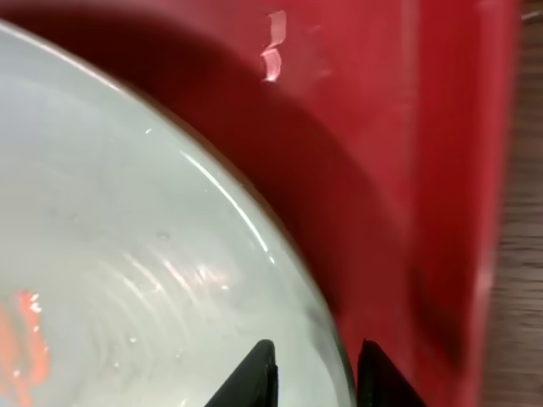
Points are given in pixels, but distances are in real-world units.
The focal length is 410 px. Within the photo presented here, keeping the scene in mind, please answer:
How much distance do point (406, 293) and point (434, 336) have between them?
16 millimetres

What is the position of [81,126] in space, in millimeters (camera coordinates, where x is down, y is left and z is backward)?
(-19, 46, -105)

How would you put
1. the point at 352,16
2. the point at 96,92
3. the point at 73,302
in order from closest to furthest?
the point at 352,16, the point at 96,92, the point at 73,302

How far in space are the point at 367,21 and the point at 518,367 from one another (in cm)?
9.7

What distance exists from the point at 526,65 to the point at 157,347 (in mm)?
118

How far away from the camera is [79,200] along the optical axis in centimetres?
11.3

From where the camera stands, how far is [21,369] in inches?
5.62

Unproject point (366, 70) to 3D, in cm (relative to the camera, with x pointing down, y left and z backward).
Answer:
(-2.8, -2.0, -8.3)

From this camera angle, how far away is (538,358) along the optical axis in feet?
0.33

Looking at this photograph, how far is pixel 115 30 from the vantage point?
0.10 meters

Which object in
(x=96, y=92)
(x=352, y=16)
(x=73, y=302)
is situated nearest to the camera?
(x=352, y=16)

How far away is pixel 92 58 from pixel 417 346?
0.11 meters

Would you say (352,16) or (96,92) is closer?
(352,16)

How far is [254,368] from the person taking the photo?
0.08 metres

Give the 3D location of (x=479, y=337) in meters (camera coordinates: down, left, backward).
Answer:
(0.036, -0.056, -0.104)

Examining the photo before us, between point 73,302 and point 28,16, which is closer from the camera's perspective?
point 28,16

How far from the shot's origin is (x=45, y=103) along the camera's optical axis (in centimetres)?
10.4

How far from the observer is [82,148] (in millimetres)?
107

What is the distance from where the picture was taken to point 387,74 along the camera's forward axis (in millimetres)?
82

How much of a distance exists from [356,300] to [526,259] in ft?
0.14

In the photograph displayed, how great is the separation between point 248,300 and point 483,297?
0.06 metres

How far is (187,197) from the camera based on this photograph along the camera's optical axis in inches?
4.15

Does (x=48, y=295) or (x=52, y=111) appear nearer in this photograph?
(x=52, y=111)
